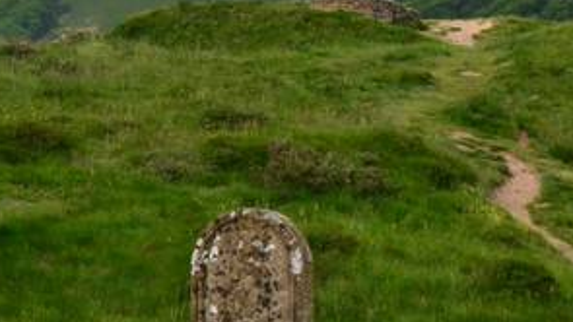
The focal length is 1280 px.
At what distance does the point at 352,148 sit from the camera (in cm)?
2339

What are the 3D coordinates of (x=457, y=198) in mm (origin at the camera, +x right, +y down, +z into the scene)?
(2919, 641, 21687)

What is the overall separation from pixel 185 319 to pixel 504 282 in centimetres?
447

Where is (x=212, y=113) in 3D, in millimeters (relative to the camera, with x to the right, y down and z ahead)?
(-1488, -961, 26373)

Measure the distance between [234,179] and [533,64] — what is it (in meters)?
14.4

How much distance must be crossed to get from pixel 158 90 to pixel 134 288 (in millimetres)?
12353

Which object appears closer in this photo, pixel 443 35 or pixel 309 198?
pixel 309 198

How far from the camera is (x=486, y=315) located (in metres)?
16.9

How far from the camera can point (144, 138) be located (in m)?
24.4

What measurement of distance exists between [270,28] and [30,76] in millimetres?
11126

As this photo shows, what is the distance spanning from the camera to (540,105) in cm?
3016

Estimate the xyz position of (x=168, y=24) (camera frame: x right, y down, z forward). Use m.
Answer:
(-3.88, -4.50, 43.12)

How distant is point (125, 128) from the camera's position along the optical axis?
25337 millimetres

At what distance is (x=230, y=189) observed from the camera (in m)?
21.4

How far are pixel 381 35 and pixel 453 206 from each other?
19.3 m

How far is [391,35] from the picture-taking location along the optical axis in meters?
40.2

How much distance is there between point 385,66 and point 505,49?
5565 millimetres

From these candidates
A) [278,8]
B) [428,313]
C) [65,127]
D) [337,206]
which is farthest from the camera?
[278,8]

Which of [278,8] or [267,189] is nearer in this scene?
[267,189]

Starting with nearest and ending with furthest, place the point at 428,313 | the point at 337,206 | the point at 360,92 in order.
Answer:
the point at 428,313
the point at 337,206
the point at 360,92

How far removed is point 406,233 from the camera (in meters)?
19.8

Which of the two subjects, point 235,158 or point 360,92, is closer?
point 235,158

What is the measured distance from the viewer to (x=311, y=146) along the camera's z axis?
2323cm
